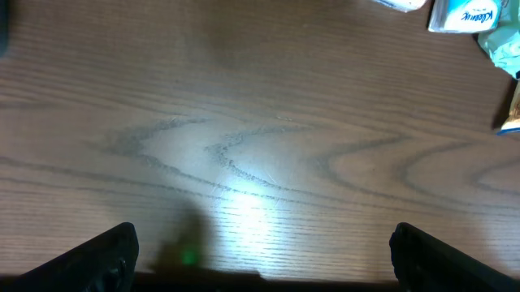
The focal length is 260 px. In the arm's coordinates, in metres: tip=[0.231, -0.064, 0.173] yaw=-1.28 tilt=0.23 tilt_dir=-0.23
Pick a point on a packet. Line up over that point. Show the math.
Packet: pixel (461, 16)
Going straight down, the gripper lands at: (240, 133)
Offset right in the image ≈ 0.195 m
Offset up in the image ≈ 0.111 m
Image right, in the arm's axes = (cos(yaw), sin(yaw)) = (cos(-1.28), sin(-1.28)) = (0.287, -0.958)
Image up, in the arm's axes = (-sin(yaw), cos(yaw)) = (0.958, 0.287)
Move = offset right × image right + offset up × image up = 0.195 × (0.287, -0.958) + 0.111 × (0.958, 0.287) = (0.162, -0.155) m
Goal = tip + move = (0.231, -0.064) + (0.162, -0.155) = (0.393, -0.219) m
Length of the move = √(0.162² + (-0.155)²) = 0.224 m
Lined up already (within 0.02 m)? 0.224 ≥ 0.02, so no
